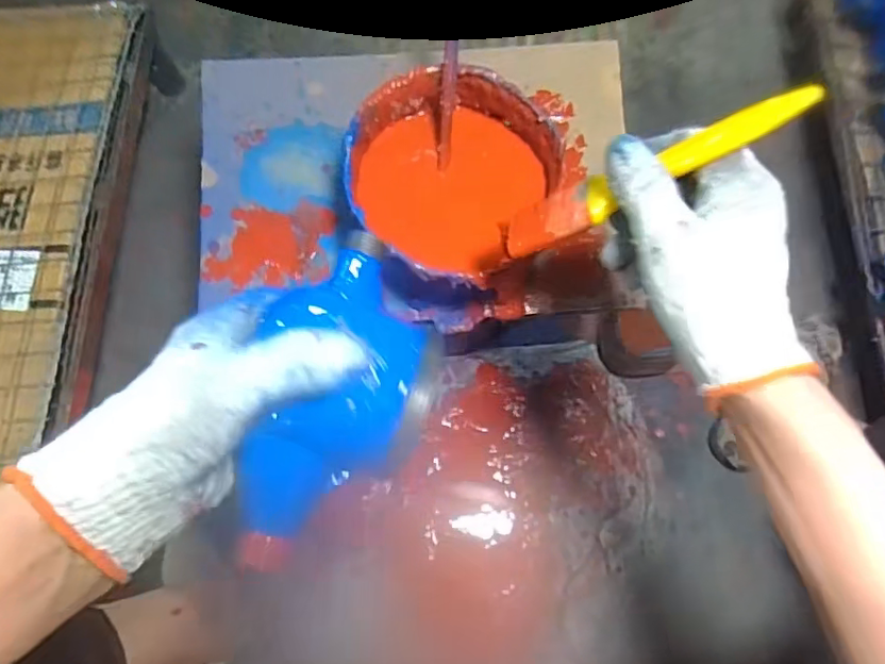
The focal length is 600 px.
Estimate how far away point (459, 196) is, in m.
0.427
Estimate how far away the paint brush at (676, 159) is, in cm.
31.9
